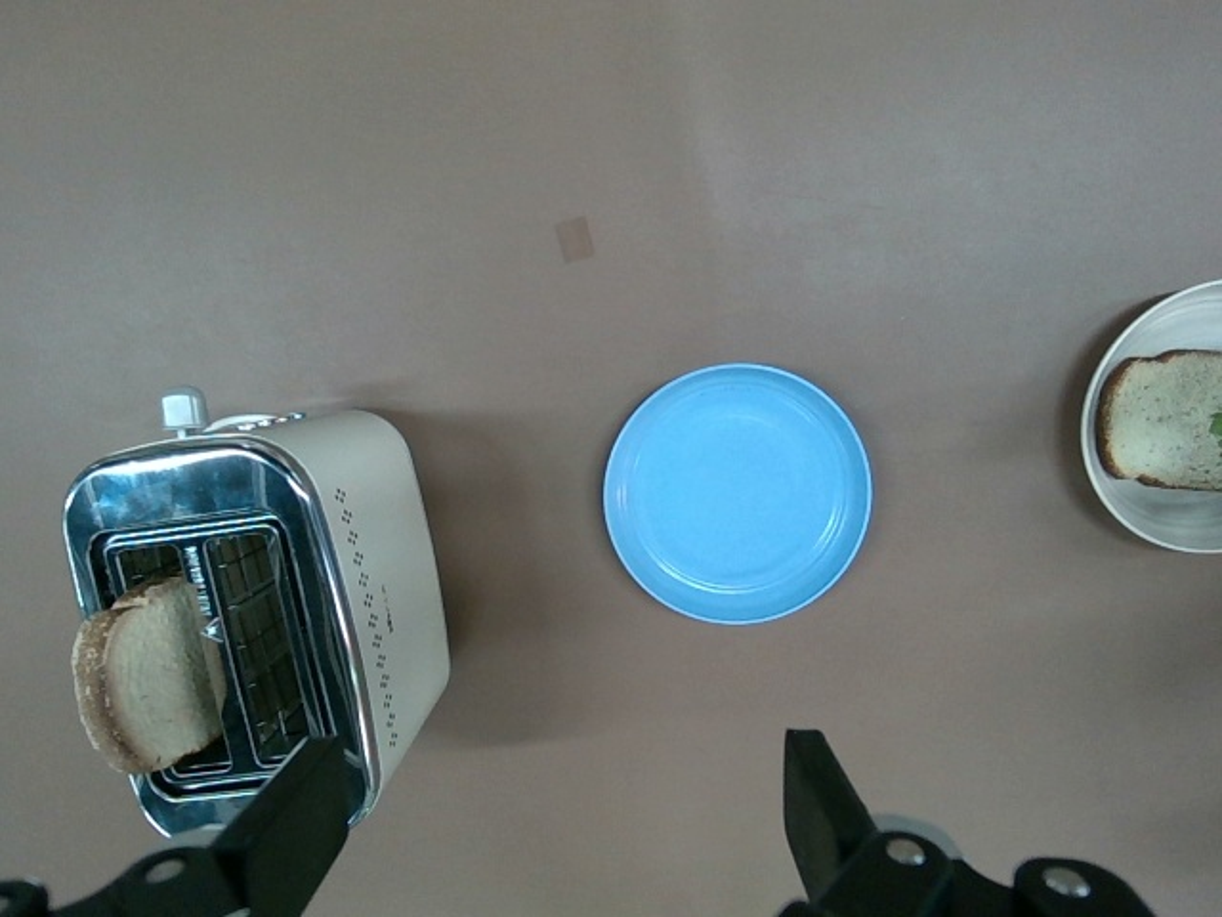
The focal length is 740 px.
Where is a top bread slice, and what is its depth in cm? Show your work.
Location: (146, 667)
Edge pixels: (115, 601), (180, 757)
Size in the image = √((180 − 115)² + (757 − 601)²) = 169 px
Actual size ≈ 9.6 cm
Depth = focal length × actual size ÷ size in the image = 740 × 9.6 ÷ 169 = 42.0 cm
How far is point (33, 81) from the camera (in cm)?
54.4
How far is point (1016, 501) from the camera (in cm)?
57.0
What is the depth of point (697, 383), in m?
0.549
